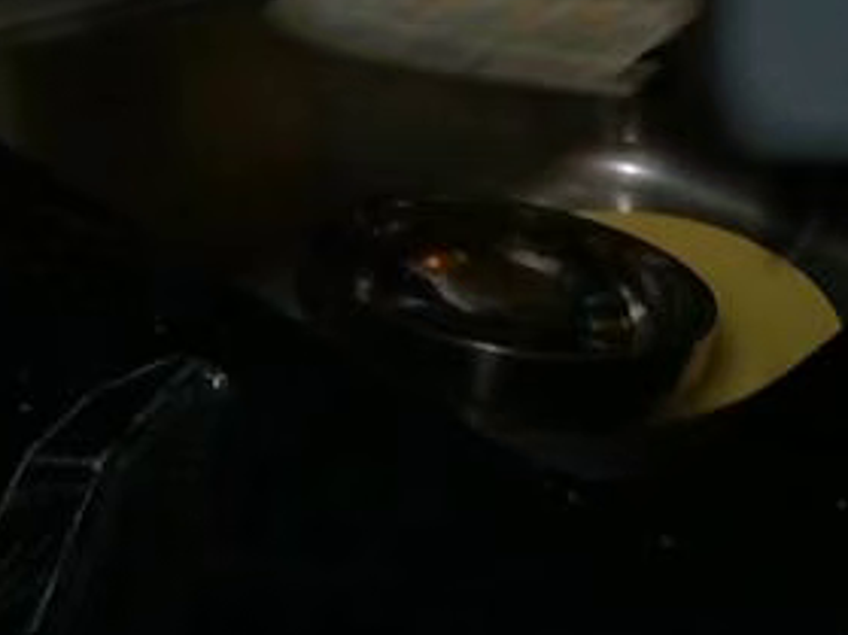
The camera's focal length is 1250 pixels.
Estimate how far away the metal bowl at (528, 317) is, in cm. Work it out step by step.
True size ≈ 16.5 cm
Endpoints: (319, 234), (683, 379)
Apparent size = √((683 - 319)² + (379 - 234)²) = 392 px
Distance = focal length · true size / apparent size = 1250 · 16.5 / 392 = 52.6 cm
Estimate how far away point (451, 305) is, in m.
0.509
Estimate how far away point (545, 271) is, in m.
0.530
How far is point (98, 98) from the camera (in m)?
0.531
